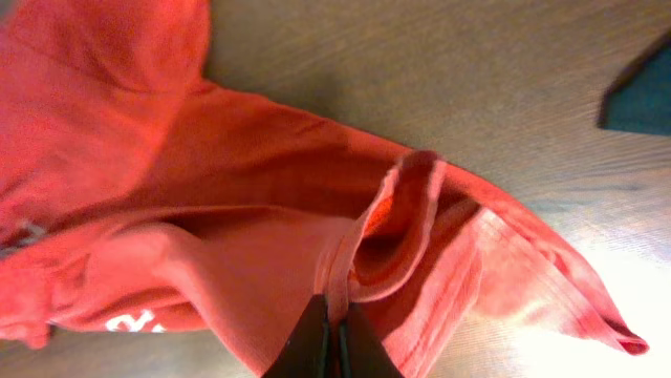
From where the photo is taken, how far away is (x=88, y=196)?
33.4 cm

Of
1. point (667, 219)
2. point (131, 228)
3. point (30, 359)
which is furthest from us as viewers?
point (30, 359)

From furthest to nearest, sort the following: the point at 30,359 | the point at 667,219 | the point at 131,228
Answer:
the point at 30,359 → the point at 131,228 → the point at 667,219

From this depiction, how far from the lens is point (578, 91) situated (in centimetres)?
25.1

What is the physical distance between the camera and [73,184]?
333 millimetres

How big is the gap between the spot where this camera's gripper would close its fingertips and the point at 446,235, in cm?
18.1

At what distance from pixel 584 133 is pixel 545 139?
27 mm

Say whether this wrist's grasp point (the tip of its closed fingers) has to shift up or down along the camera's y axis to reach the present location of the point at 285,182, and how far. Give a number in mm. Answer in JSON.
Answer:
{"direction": "up", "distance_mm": 40}

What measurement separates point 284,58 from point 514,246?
23.8cm

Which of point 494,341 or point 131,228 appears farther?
point 131,228

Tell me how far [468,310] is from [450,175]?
111mm

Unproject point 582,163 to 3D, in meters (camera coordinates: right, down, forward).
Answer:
(0.189, -0.018, 0.254)

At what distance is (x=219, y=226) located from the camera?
0.997ft

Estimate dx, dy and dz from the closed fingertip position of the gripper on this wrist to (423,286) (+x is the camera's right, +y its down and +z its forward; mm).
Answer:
(66, 36, 151)

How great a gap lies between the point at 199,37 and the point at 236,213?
0.159m

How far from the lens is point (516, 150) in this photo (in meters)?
0.262

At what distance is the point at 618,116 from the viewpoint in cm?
24.5

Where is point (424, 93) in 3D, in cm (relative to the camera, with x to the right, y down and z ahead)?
(7.3, -7.5, 27.1)

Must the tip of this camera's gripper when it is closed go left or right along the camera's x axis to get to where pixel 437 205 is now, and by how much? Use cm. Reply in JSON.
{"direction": "right", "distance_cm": 8.3}

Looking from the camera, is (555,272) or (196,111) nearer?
(555,272)

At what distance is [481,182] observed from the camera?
0.264 metres

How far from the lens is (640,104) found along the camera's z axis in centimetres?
24.1

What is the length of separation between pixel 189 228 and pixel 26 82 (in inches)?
8.24

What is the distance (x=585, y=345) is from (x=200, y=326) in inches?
12.85

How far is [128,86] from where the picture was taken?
308 mm

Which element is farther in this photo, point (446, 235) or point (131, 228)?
point (131, 228)

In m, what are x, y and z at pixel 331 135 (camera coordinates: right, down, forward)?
(-0.001, -0.043, 0.285)
